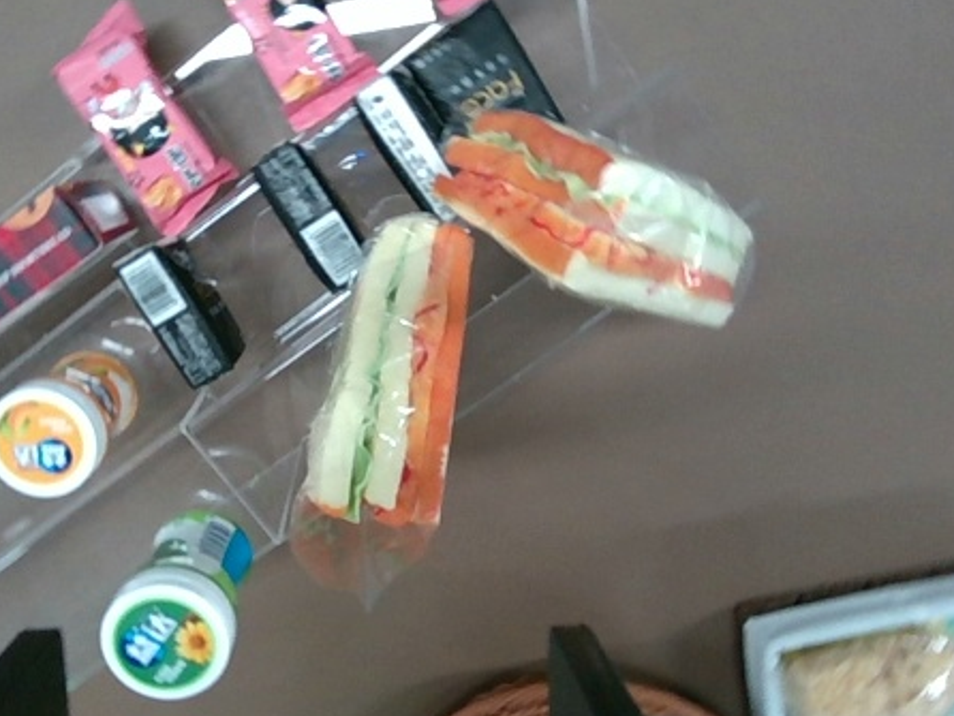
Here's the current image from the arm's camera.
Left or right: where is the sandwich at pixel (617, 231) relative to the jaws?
That's right.
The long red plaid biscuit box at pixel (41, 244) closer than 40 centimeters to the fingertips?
yes
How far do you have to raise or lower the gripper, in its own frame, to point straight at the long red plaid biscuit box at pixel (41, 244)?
Move the gripper 7.3 centimeters up.
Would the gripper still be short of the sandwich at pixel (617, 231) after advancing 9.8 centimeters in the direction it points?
yes
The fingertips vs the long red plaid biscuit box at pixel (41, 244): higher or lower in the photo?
The fingertips are lower in the photo.
